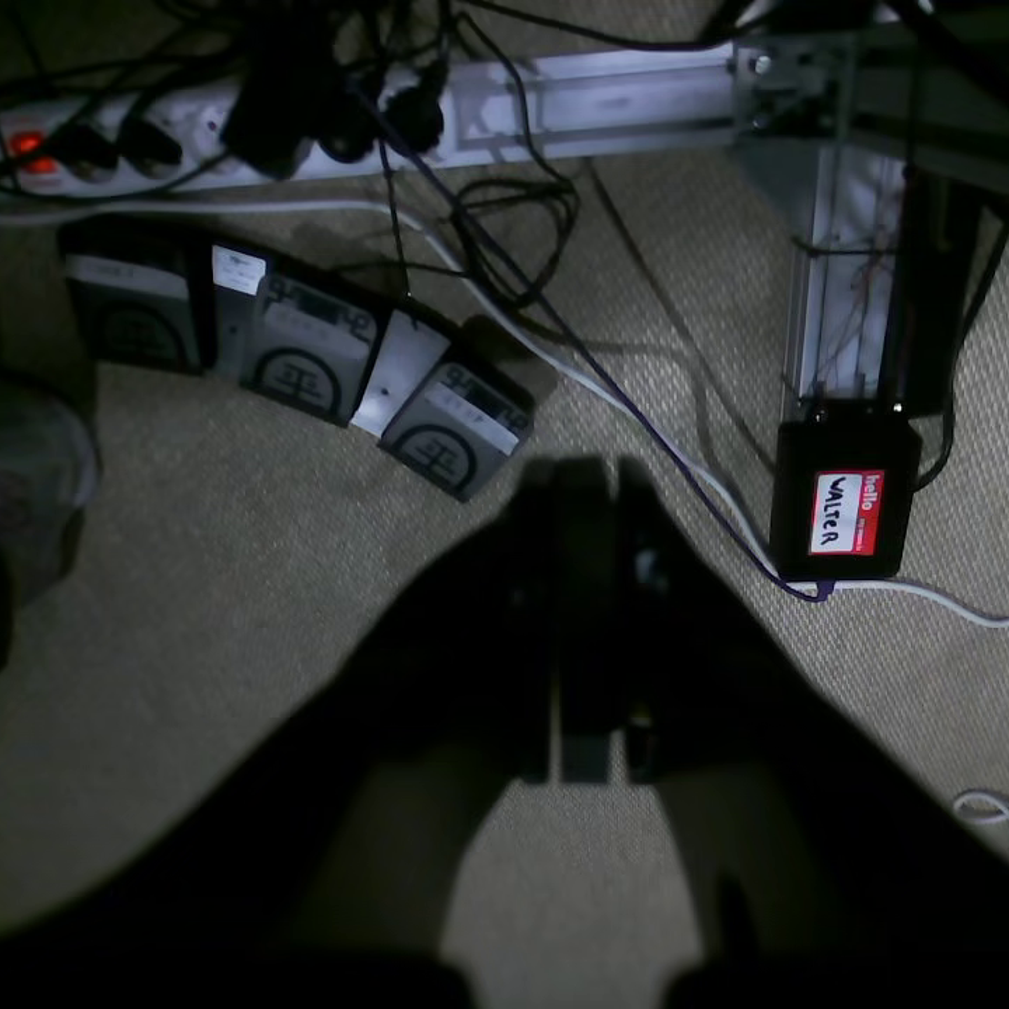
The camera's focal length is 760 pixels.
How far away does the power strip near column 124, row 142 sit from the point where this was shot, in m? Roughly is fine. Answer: Around 0.47 meters.
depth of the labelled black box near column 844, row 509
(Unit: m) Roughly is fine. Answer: 0.58 meters, roughly.
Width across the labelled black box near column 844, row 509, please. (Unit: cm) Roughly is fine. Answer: My estimate is 10 centimeters.
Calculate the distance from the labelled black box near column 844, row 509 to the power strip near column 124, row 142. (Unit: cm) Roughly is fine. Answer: They're about 54 centimeters apart.
